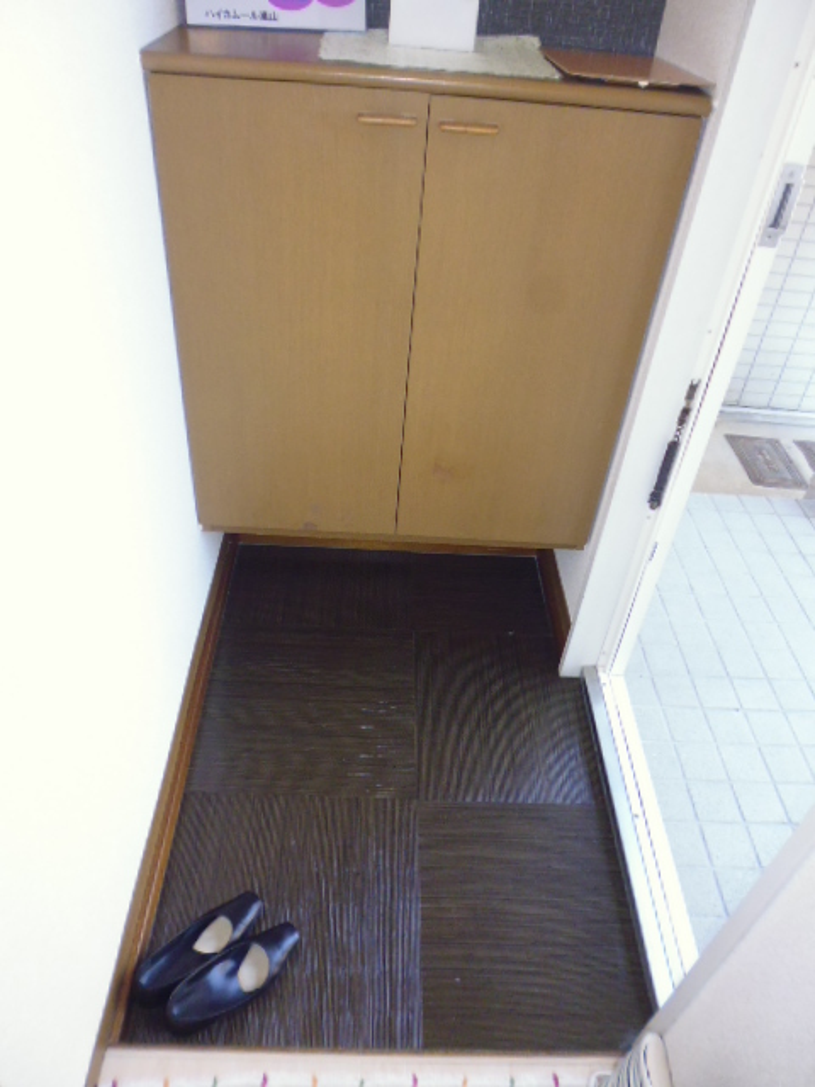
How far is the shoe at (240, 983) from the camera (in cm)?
120.8
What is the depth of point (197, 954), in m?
1.243
